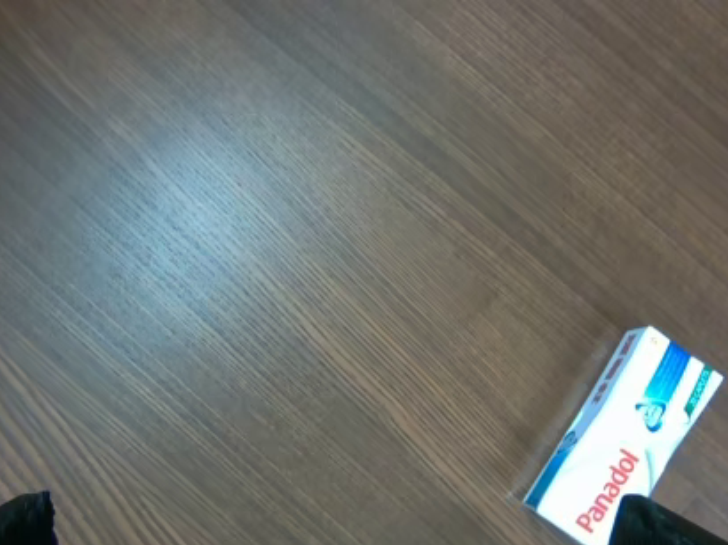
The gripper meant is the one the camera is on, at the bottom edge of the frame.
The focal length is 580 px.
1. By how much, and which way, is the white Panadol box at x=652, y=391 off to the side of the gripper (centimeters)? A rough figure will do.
The left/right displacement of the white Panadol box relative to the tool tip is 17 centimeters to the right.
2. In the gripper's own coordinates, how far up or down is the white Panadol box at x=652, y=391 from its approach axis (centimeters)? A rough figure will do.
The gripper's vertical error to the white Panadol box at x=652, y=391, expressed in its own frame, is 10 centimeters down.
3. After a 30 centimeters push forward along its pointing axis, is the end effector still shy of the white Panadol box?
no
